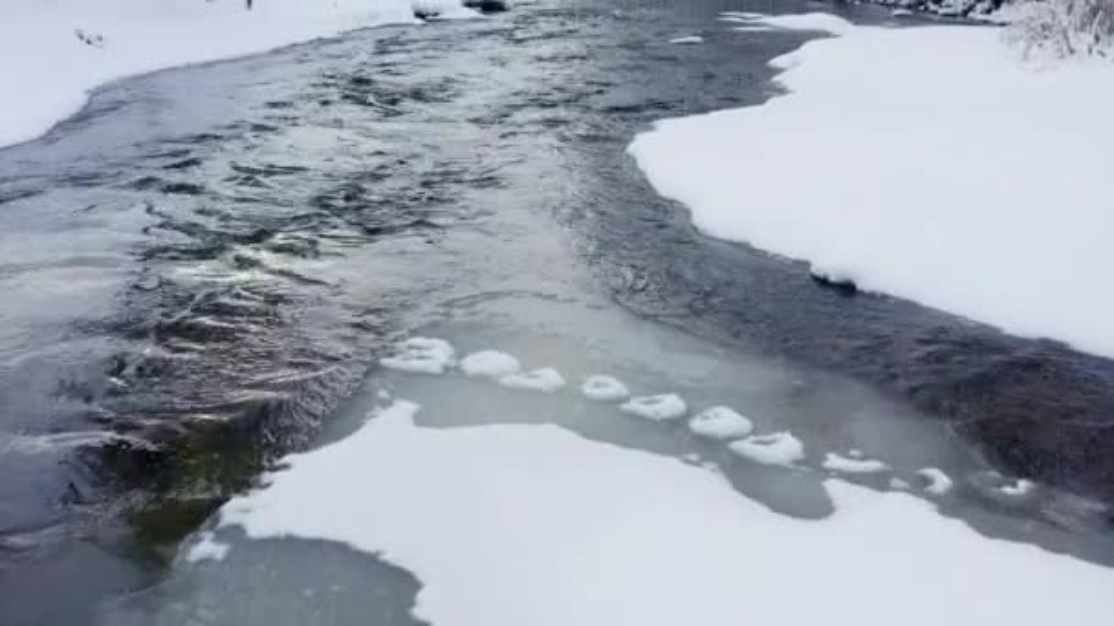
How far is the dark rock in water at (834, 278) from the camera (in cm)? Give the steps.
Endpoints: (809, 274), (858, 288)
True size ≈ 38.8 cm
Size in pixels = sqrt((858 - 809)^2 + (288 - 274)^2) = 51 px
Focal length ≈ 920 px
Distance = focal length * true size / size in pixels = 920 * 38.8 / 51 = 699.9 cm
